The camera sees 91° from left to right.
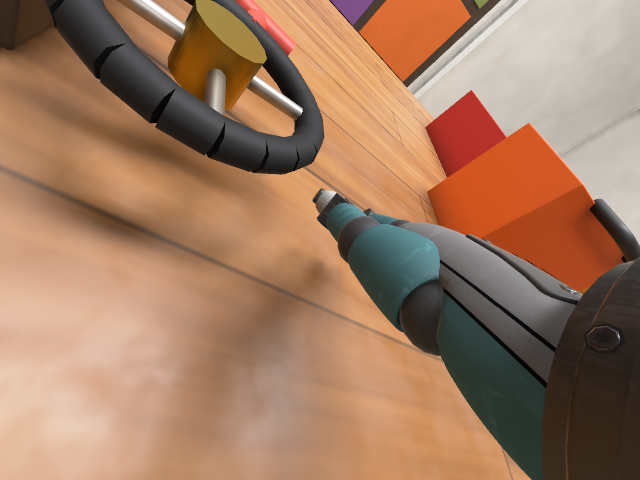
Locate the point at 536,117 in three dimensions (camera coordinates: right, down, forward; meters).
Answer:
(1.970, -1.115, 2.872)

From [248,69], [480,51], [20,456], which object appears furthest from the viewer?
[480,51]

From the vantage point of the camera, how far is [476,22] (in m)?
2.191

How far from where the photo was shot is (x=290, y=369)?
15.8 centimetres

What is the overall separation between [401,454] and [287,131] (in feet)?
0.840

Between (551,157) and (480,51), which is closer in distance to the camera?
(551,157)

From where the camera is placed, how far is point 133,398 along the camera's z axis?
0.108 m

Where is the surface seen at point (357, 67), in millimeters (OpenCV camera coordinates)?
(75, -343, 628)

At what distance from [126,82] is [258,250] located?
107 mm

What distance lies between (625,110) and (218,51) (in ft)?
13.214

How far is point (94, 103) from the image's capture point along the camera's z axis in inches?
6.24

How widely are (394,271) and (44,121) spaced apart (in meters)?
0.160

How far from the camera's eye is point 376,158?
0.420m

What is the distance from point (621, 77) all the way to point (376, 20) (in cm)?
216.5

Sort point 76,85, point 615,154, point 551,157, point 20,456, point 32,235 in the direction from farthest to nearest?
point 615,154 → point 551,157 → point 76,85 → point 32,235 → point 20,456

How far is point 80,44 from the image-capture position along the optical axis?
0.301 ft

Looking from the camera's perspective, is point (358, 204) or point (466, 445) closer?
point (466, 445)

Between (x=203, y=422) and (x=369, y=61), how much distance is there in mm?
822

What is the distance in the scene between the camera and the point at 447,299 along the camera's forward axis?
7.0 cm

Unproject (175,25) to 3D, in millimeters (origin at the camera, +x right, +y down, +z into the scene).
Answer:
(-59, -87, 128)

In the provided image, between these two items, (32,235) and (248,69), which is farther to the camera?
(248,69)

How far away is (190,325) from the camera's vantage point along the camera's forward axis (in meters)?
0.135

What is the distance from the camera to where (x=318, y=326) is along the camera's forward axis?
0.187m
